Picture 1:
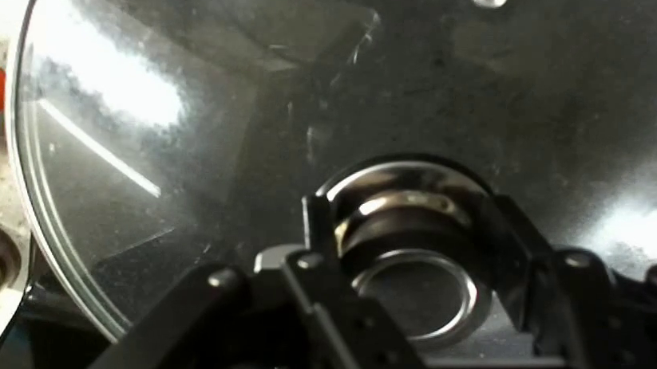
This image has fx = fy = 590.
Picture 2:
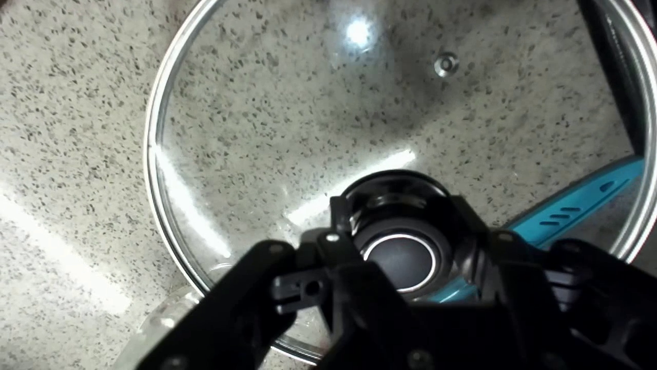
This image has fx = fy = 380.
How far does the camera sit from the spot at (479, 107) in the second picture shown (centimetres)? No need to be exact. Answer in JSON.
{"answer_cm": 24}

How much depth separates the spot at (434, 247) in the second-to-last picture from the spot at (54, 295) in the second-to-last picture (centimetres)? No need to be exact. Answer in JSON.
{"answer_cm": 18}

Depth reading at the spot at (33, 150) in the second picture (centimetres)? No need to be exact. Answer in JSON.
{"answer_cm": 28}

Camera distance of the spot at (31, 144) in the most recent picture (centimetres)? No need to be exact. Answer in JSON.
{"answer_cm": 28}

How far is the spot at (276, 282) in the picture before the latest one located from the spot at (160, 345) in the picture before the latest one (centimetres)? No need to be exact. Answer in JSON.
{"answer_cm": 3}

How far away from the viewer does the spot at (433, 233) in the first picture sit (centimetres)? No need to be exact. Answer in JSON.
{"answer_cm": 15}

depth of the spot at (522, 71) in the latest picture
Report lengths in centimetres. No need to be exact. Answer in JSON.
{"answer_cm": 22}

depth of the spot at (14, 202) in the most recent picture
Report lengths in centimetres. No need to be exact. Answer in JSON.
{"answer_cm": 30}

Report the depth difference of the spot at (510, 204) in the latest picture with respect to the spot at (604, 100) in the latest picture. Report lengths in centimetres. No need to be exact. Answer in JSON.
{"answer_cm": 4}

